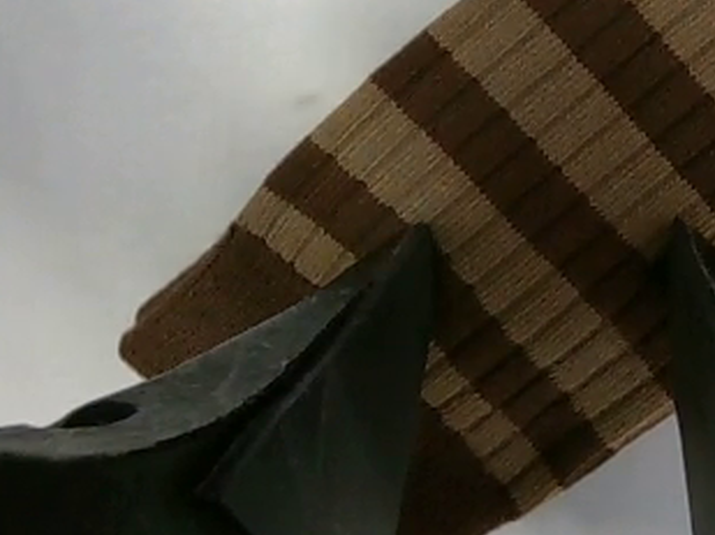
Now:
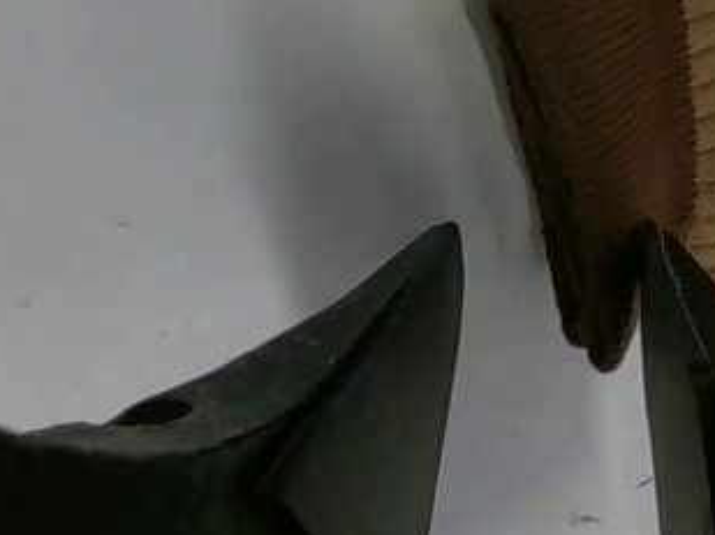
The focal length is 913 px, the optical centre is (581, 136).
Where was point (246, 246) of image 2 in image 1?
hidden
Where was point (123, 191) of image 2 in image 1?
out of view
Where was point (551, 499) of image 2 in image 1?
out of view
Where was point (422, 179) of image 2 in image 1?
hidden
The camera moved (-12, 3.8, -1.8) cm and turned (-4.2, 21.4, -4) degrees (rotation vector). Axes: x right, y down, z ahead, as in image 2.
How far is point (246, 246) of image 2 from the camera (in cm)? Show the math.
In image 1: hidden, so can't triangulate
Depth ≈ 14.4 cm
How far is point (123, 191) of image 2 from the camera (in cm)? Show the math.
In image 1: out of view, so can't triangulate
Depth ≈ 13.6 cm
